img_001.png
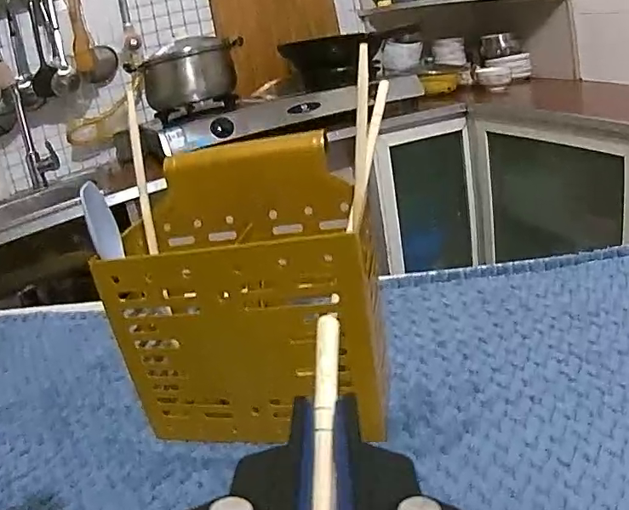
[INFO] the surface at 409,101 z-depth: 1419 mm
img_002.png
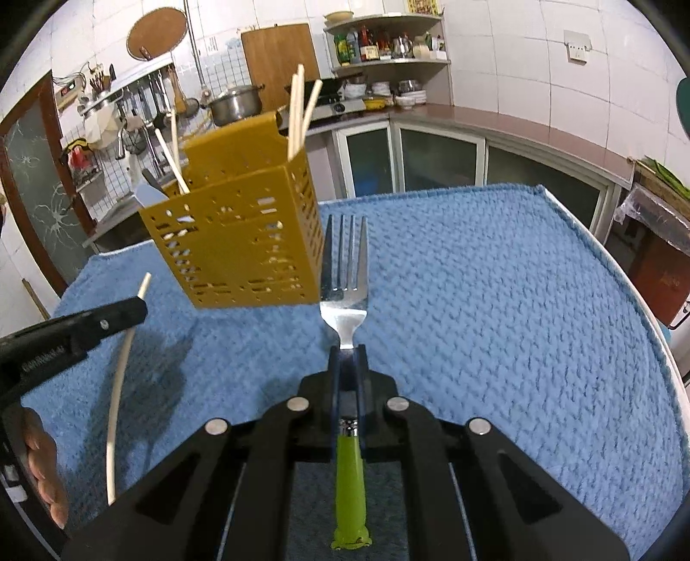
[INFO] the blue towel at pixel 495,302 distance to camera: 213 mm
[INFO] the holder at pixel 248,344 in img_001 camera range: 278 mm
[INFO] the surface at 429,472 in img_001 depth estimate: 261 mm
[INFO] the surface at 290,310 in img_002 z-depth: 245 mm
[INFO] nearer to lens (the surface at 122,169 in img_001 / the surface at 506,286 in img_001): the surface at 506,286 in img_001
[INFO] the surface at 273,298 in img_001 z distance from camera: 264 mm
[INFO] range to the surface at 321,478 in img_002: 133 mm
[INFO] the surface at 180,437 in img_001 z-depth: 318 mm
